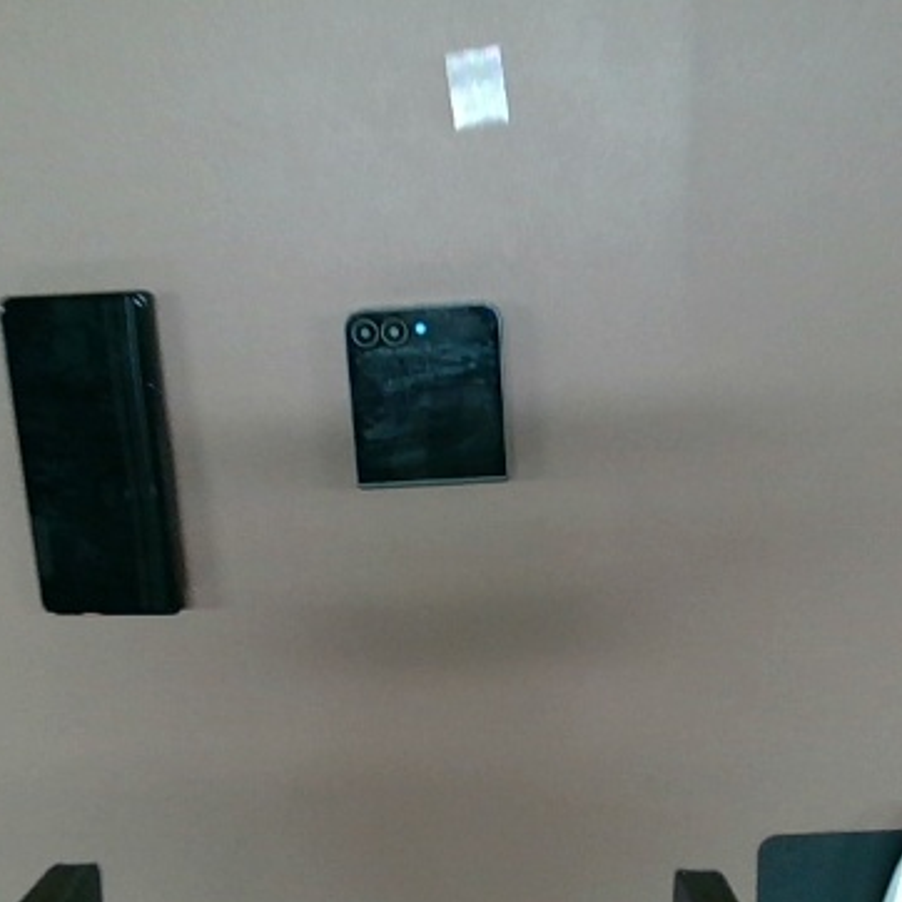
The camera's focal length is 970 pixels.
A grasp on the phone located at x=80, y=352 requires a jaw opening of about seven centimetres.
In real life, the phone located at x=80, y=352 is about sixteen centimetres long.
